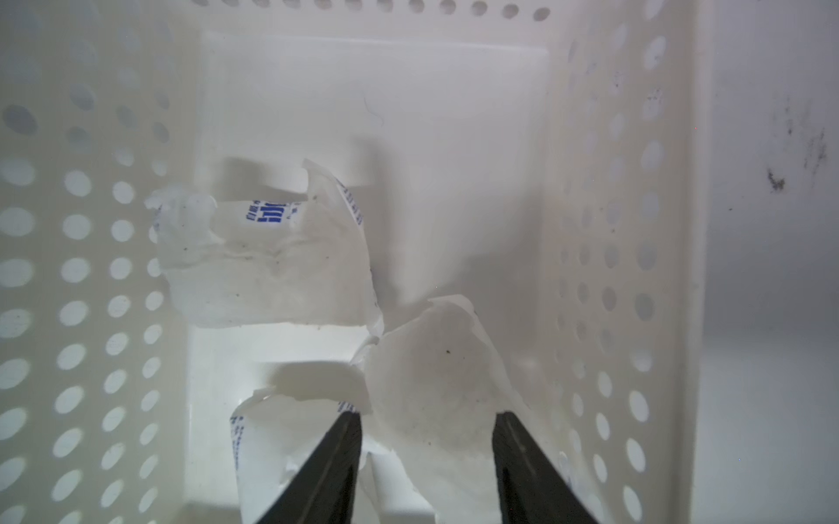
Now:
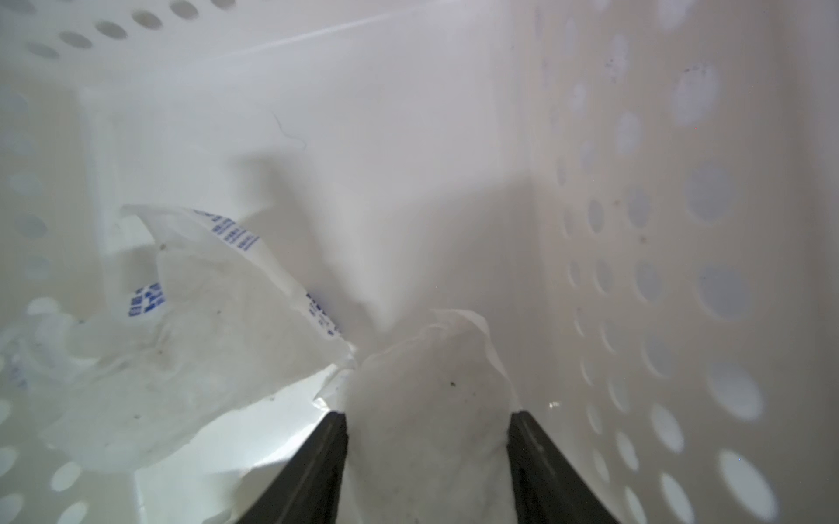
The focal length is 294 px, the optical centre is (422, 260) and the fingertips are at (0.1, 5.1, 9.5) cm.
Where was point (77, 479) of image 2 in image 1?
[159, 307]
